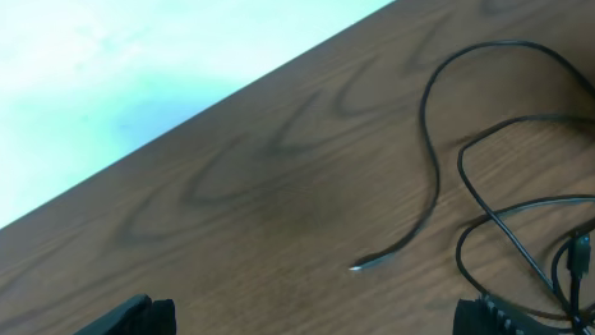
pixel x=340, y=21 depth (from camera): 542mm.
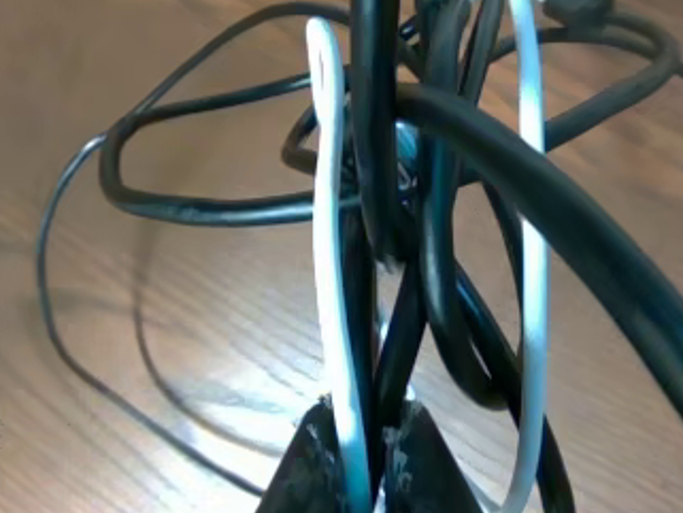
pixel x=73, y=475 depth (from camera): 429mm.
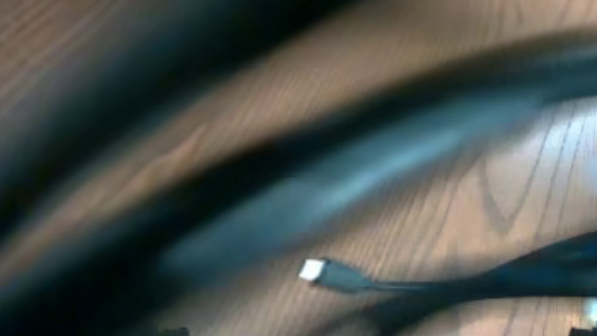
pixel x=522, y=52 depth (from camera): 490mm.
